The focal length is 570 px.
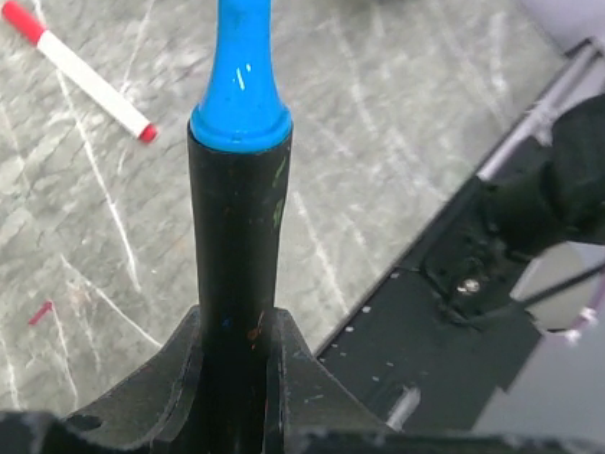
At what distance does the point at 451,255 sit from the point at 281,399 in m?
0.364

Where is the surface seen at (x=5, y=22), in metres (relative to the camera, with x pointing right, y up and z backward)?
(-0.189, 0.130, -0.352)

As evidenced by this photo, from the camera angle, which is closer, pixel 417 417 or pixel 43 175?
pixel 43 175

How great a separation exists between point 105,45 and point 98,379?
22.1 centimetres

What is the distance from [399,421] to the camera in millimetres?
369

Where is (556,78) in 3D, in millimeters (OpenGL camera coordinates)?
(257, 150, -590)

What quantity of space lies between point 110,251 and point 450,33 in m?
0.381

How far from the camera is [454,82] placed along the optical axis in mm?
519

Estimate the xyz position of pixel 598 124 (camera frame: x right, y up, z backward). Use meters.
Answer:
(0.180, 0.062, -0.355)

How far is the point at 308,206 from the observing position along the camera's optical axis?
403mm

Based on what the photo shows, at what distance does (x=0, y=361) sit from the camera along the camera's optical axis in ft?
0.931

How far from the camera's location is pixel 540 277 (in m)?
0.466

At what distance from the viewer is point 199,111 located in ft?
0.271

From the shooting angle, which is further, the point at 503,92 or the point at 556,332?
the point at 503,92

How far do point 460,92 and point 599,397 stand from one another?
11.02 inches

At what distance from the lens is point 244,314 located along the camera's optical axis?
0.098m

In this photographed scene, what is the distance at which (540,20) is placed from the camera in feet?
2.148

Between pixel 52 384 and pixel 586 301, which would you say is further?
pixel 586 301

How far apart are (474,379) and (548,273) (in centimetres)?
12.3

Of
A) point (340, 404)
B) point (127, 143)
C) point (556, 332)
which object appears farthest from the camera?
point (556, 332)

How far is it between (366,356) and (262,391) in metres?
0.278

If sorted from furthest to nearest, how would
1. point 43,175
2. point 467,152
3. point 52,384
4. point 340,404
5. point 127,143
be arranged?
point 467,152, point 127,143, point 43,175, point 52,384, point 340,404

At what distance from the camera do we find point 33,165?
1.075 feet
